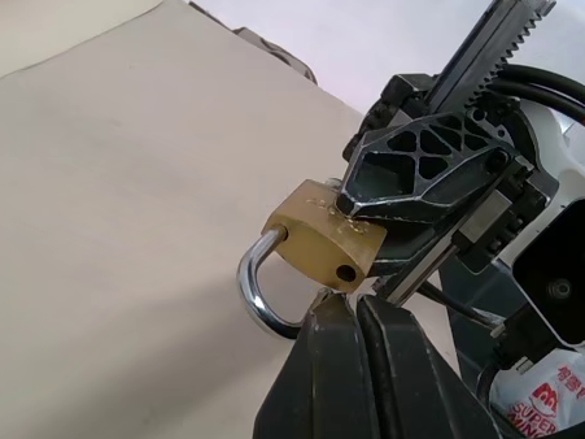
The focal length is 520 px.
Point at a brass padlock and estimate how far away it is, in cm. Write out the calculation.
Location: (331, 246)
Endpoints: (281, 203), (368, 270)
Size in pixels = sqrt((368 - 281)^2 + (270 - 203)^2) = 110 px
Actual size ≈ 2.8 cm
Distance from the camera = focal length * actual size / size in pixels = 520 * 2.8 / 110 = 13.2 cm
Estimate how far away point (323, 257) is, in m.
0.130
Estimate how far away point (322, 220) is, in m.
0.128
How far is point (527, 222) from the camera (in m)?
0.159
